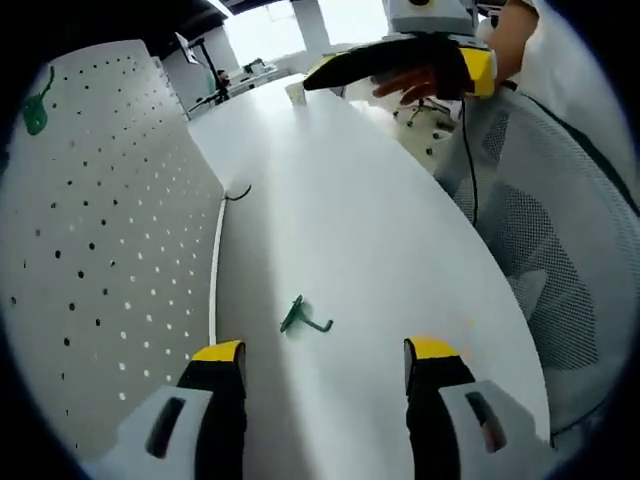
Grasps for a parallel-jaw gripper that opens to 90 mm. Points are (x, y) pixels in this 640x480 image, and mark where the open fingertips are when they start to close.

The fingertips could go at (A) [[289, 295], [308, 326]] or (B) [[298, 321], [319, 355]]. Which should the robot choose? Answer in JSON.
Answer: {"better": "A", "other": "finger_hits_object"}

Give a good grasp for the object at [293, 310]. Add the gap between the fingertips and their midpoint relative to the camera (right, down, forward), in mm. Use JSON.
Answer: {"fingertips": [[285, 310], [306, 321]], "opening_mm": 27, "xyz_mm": [-29, 75, 210]}

